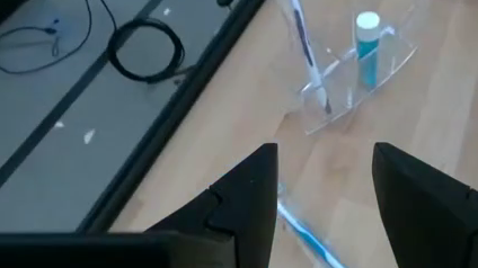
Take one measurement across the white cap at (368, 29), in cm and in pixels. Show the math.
Actual span ≈ 2.9 cm
Edges: (367, 11), (369, 40)
Span in the image = sqrt((369 - 367)^2 + (40 - 11)^2) = 29 px
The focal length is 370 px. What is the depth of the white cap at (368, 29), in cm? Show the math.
Depth = focal length * actual span / span in the image = 370 * 2.9 / 29 = 37.0 cm
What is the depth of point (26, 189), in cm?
137.0
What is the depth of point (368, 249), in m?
0.328
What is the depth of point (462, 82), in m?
0.410
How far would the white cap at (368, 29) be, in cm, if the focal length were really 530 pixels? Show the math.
Depth = focal length * actual span / span in the image = 530 * 2.9 / 29 = 53.0 cm
